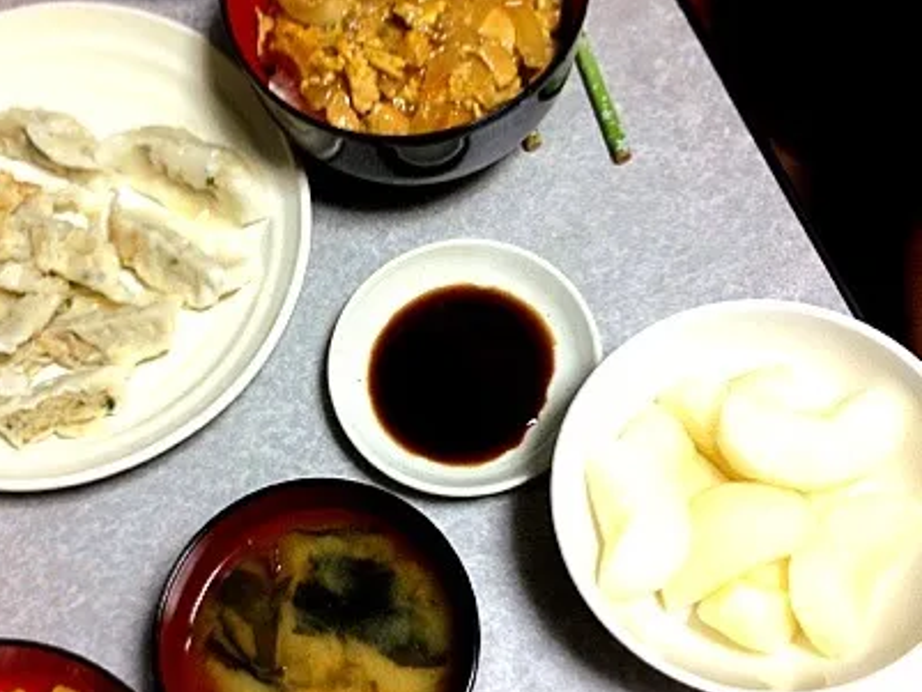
please estimate depth for the black bowl with lid rim seen at (x=260, y=527) -> approximately 0.768 m
What's the distance from my viewpoint to the wooden chopstick seen at (x=585, y=51)? -> approximately 0.853 m
Please tell me the depth of the white oval plate seen at (x=447, y=274) as seen from the camera. -> approximately 0.829 m
